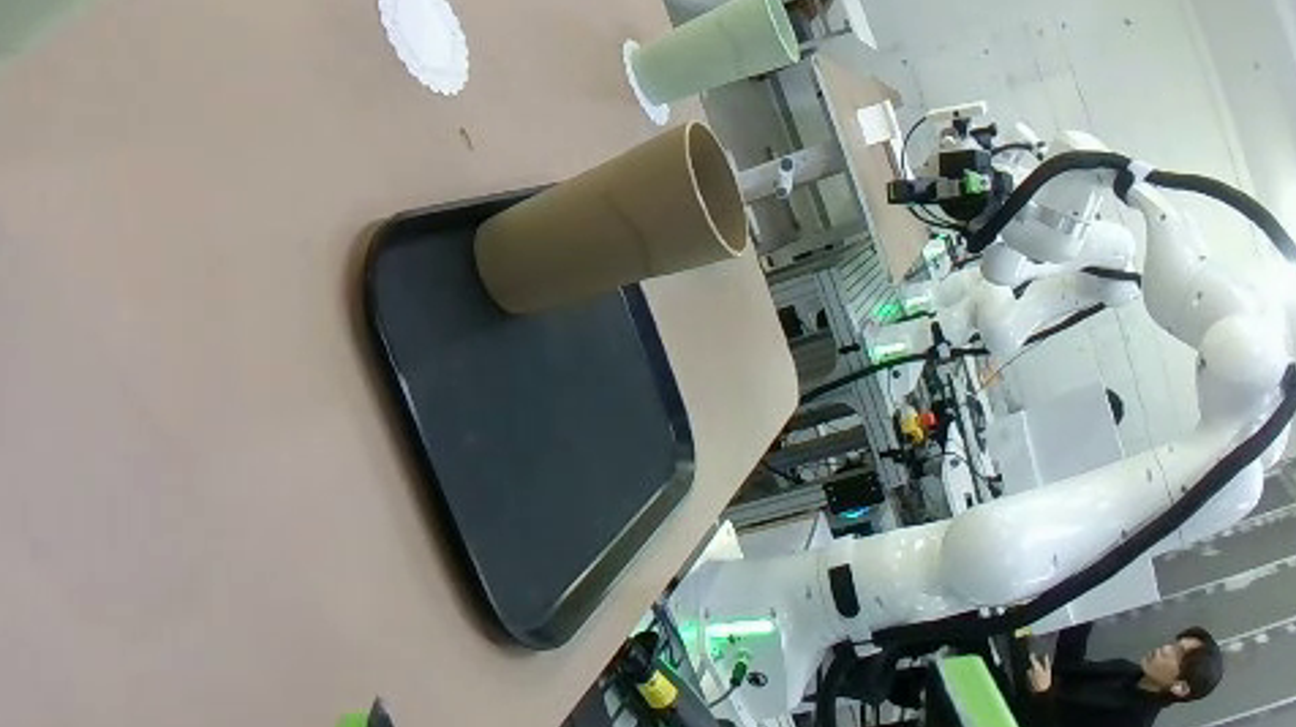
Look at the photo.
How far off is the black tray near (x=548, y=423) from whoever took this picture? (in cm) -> 64.0
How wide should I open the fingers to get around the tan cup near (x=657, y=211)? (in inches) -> 2.7
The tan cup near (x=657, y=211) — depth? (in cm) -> 55.0
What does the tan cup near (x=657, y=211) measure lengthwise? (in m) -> 0.169
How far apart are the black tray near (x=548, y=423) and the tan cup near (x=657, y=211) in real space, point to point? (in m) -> 0.172
